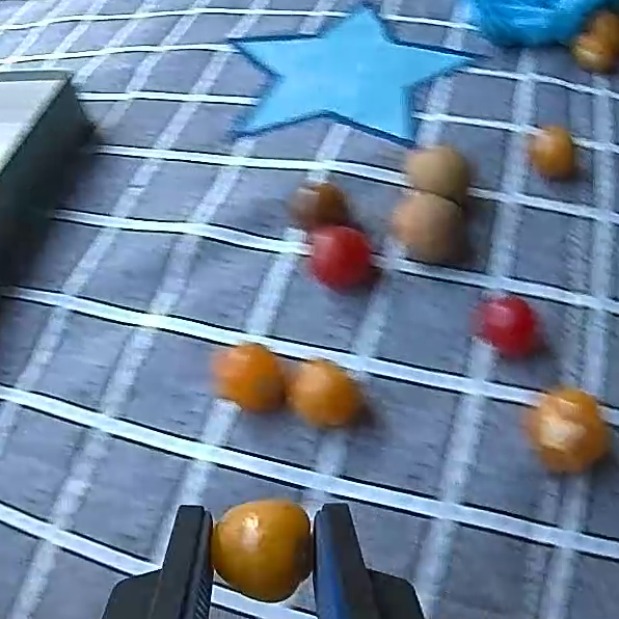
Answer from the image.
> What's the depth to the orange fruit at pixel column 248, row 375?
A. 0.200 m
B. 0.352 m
A
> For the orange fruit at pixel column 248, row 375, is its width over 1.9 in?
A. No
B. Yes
A
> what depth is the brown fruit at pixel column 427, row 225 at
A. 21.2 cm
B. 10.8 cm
A
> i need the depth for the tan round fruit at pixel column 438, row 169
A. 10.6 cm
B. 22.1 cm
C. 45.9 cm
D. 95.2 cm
B
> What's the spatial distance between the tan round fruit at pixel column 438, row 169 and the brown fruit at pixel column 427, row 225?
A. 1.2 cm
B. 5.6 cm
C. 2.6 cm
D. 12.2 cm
C
